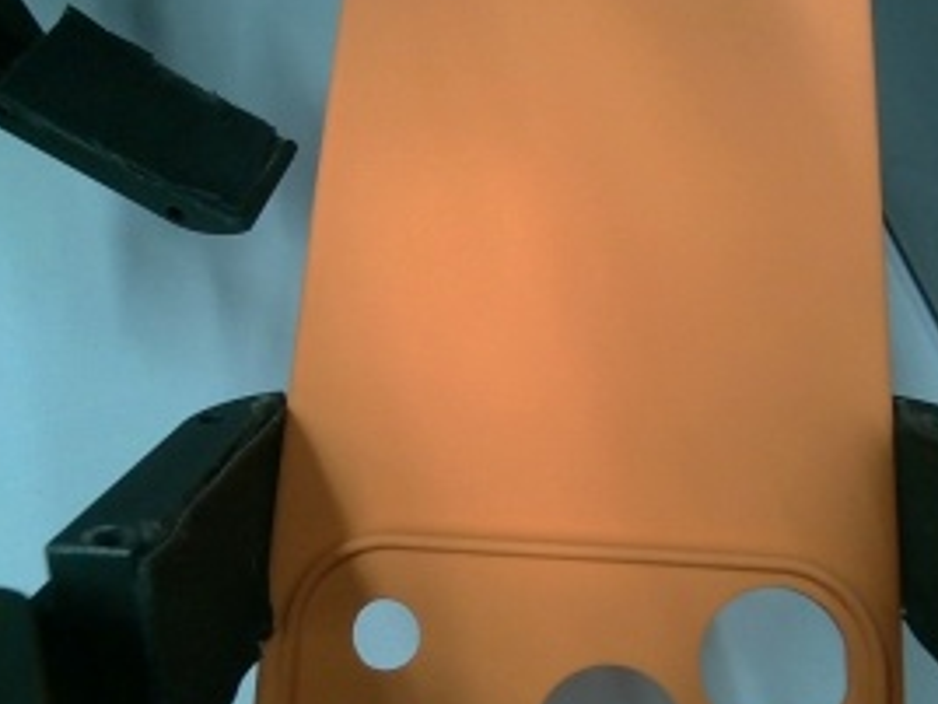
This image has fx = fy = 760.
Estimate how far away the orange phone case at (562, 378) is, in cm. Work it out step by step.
Actual span ≈ 6.6 cm
Opposite edges: (295, 378), (887, 378)
Span in the image = 887 − 295 = 592 px
Depth = focal length × actual span ÷ span in the image = 760 × 6.6 ÷ 592 = 8.5 cm
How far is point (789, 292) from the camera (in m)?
0.09
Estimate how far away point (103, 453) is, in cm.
15.7
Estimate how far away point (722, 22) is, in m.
0.09
